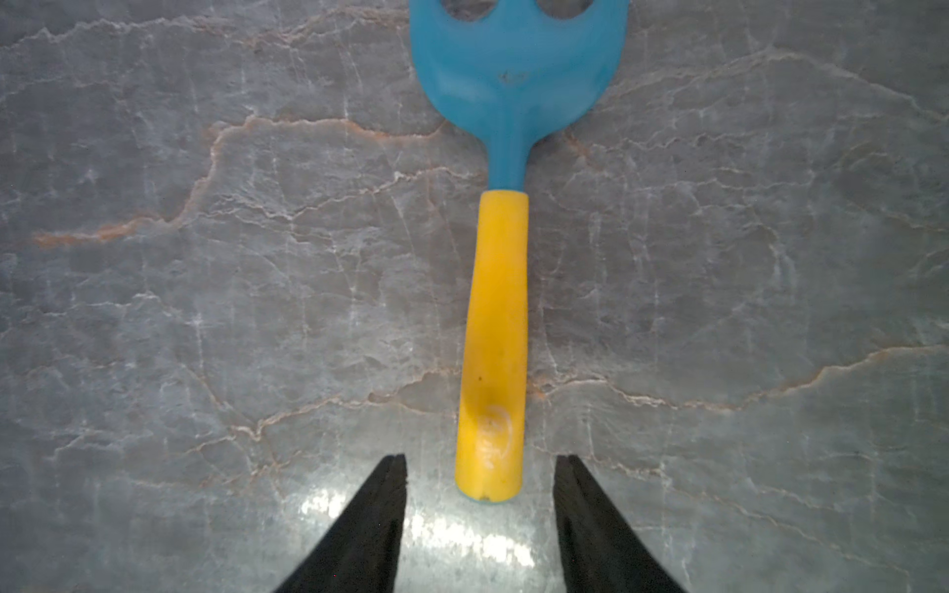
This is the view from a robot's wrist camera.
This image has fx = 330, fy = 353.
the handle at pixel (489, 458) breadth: 2.1 cm.
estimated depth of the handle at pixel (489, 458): 11.2 cm.
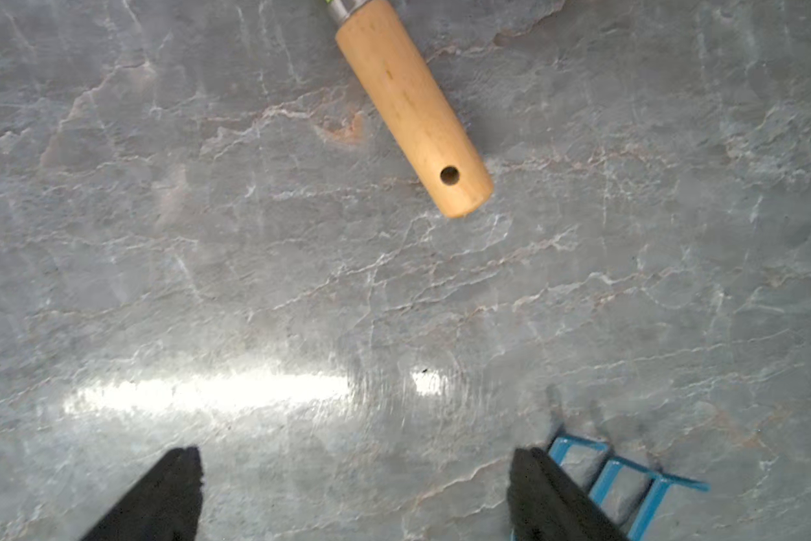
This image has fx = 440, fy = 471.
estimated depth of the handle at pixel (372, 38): 15.1 cm.
